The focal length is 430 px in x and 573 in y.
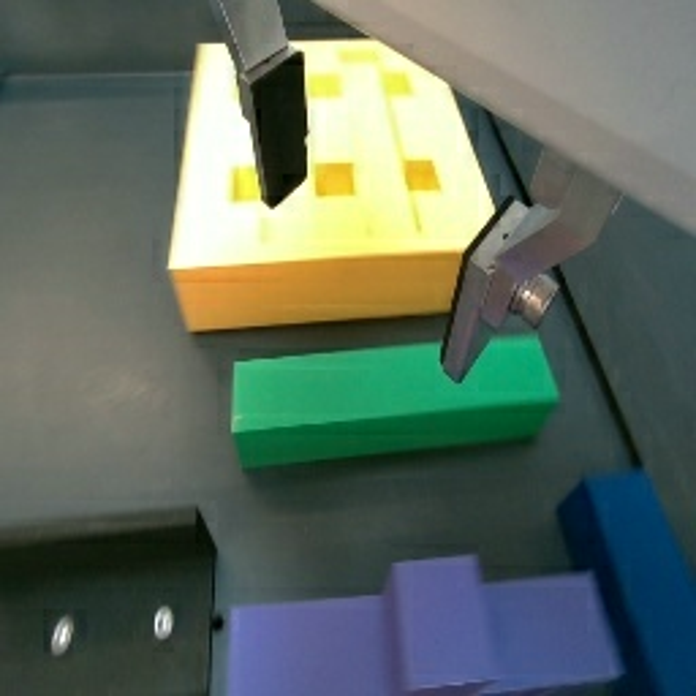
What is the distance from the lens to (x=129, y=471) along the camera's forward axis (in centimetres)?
26.5

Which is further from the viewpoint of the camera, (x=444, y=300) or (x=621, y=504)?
(x=444, y=300)

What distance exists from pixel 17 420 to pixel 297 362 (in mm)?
189

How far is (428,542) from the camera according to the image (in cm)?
25.4

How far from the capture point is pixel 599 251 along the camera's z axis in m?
0.332

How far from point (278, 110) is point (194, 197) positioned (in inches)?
6.81

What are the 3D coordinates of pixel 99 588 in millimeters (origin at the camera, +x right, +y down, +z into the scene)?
(-131, 99, 229)

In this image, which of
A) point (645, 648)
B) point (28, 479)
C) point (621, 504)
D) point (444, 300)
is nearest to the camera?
point (645, 648)

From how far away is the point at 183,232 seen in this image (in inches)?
11.32

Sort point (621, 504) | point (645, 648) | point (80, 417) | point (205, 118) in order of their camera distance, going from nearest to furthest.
point (645, 648) → point (621, 504) → point (80, 417) → point (205, 118)

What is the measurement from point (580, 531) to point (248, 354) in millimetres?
229

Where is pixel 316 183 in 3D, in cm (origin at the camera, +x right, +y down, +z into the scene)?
(-1.8, -9.3, 32.2)

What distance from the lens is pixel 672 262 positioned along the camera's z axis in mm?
291

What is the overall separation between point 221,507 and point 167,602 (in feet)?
0.157

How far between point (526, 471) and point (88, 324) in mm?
322

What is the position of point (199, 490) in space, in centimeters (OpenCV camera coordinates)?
(-8.7, 6.7, 26.2)

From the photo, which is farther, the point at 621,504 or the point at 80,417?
the point at 80,417

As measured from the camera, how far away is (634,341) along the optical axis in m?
0.296

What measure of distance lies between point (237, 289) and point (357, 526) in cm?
14.1

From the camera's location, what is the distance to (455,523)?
26.0cm

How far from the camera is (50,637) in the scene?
0.716 feet

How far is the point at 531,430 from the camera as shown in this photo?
28.3 cm

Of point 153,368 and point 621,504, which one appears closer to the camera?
point 621,504
